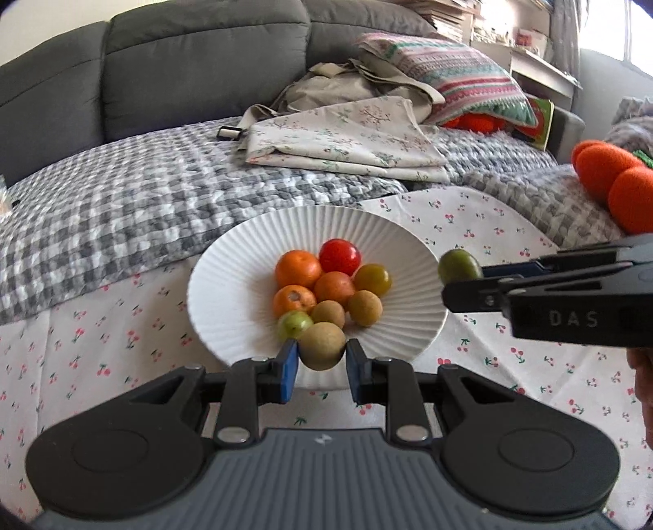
**Now find how far point (136, 146) is from point (189, 405). Give it in cm. Tell me briefly.**
Somewhere around 67.0 cm.

**Point (307, 320) and point (136, 146): which of them is farther from the lens? Answer in a sentence.**
My answer is point (136, 146).

**What's the depth of point (216, 312) in this frame (cm)? Tell me briefly.**
Maybe 22.9 cm.

**Does point (489, 89) fall at a range of less than 31 cm from the camera?**
no

